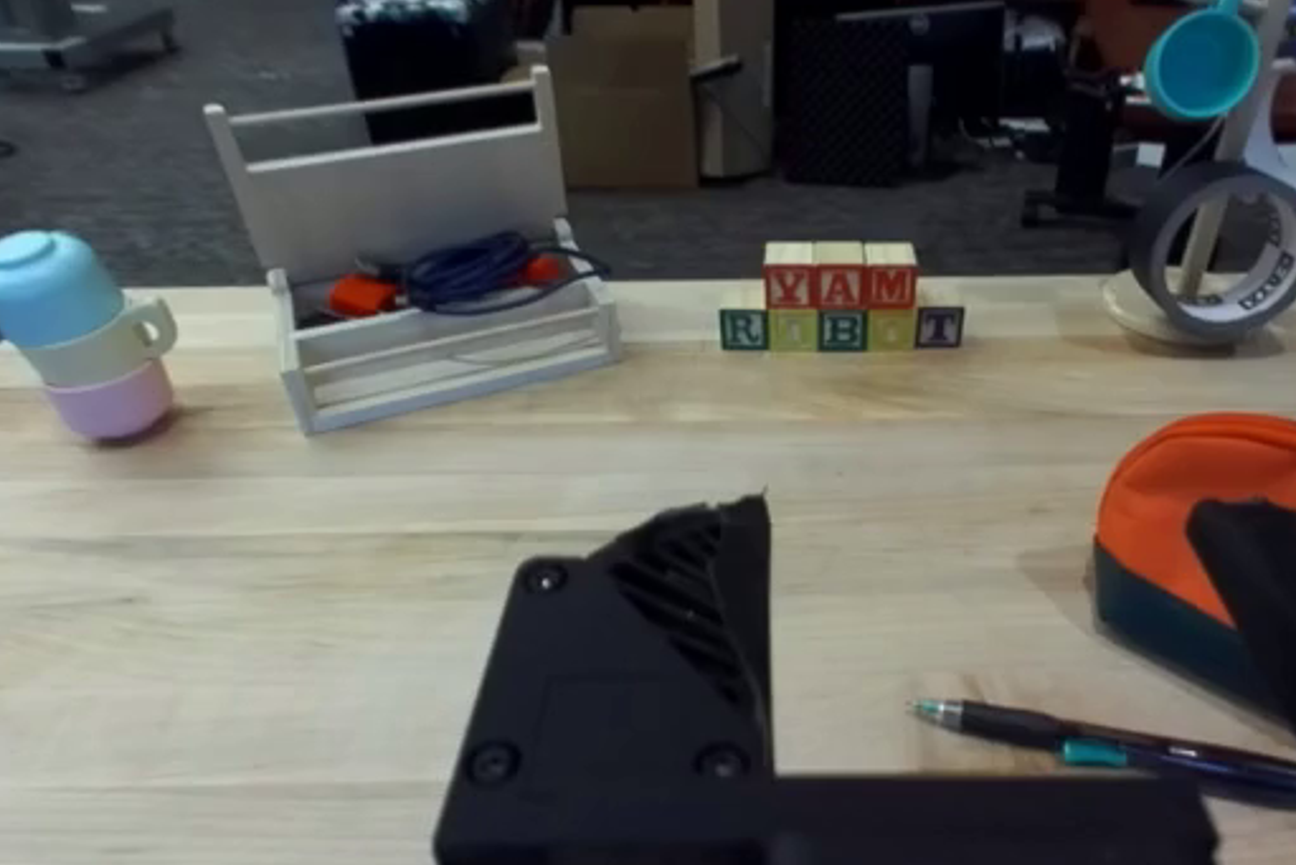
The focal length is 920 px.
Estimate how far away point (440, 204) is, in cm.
56.8
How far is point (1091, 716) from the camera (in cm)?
35.5
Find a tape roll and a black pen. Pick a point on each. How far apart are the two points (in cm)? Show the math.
Tape roll: pixel (1218, 315), depth: about 55.5 cm
Black pen: pixel (1256, 780), depth: about 32.1 cm
Difference in the image plane: about 21.9 cm
Depth difference = 55.5 - 32.1 = 23.4 cm
Straight-line distance = sqrt(difference in the image plane^2 + depth difference^2) = sqrt(21.9^2 + 23.4^2) = 32.0 cm
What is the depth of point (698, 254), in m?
2.726
